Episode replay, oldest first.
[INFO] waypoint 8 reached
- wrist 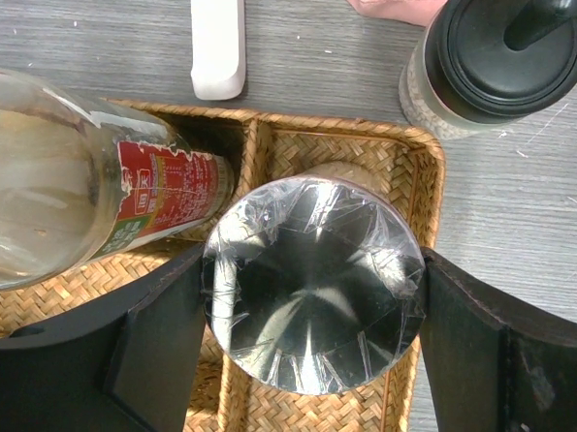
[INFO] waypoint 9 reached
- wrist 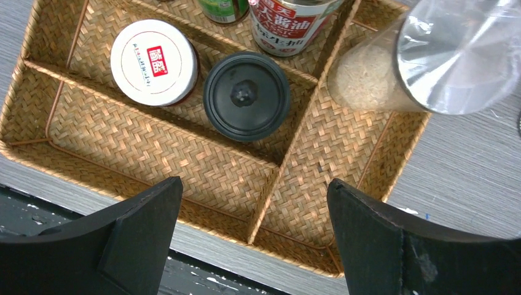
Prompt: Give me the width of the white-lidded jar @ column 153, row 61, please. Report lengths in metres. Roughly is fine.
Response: 0.06 metres.

